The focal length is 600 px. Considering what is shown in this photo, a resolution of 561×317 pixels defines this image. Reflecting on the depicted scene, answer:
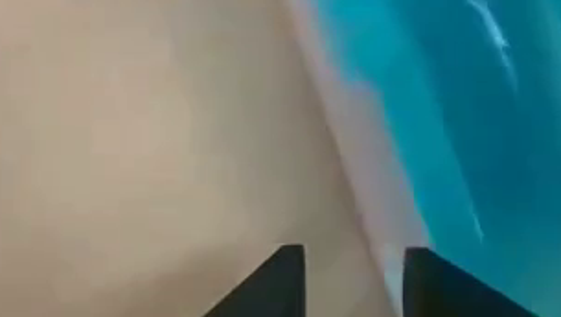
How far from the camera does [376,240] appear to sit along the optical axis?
0.477ft

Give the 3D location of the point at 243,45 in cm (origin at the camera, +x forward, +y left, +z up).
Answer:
(14.1, 0.8, 2.7)

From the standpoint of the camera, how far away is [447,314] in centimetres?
8.0

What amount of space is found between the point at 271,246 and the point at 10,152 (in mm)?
57

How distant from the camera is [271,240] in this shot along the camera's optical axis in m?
0.134

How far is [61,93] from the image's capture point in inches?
4.81

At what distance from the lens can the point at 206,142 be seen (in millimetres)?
133

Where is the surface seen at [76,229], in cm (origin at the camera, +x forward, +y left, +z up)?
(11.7, 4.0, -1.4)

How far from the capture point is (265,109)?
0.140m

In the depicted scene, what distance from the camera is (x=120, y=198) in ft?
0.401

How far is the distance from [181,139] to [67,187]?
0.084ft

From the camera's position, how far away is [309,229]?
139 mm

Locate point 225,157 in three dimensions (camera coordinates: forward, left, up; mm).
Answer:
(134, 12, 0)

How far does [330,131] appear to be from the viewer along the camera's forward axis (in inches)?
5.65

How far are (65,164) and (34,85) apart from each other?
17 millimetres
